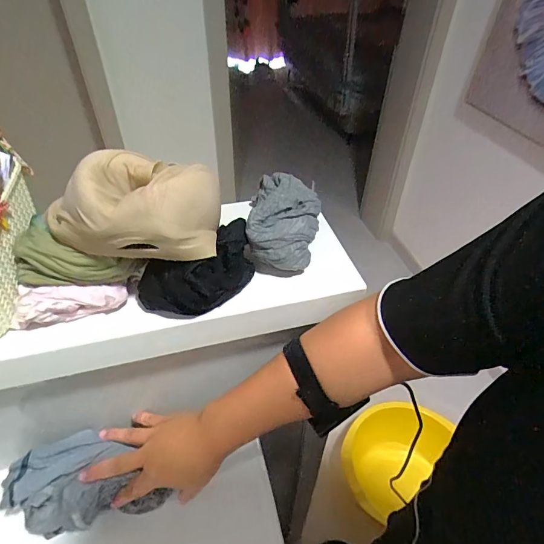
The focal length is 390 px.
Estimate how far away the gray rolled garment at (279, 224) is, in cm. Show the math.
Opposite edges: (281, 172), (281, 275)
True span ~ 11.8 cm
Apparent span = 275 - 172 = 103 px
Depth = focal length * true span / apparent span = 390 * 11.8 / 103 = 44.7 cm
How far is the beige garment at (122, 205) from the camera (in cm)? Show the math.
Opposite edges: (46, 209), (219, 222)
True span ~ 14.4 cm
Apparent span = sqrt((219 - 46)**2 + (222 - 209)**2) = 173 px
Depth = focal length * true span / apparent span = 390 * 14.4 / 173 = 32.5 cm
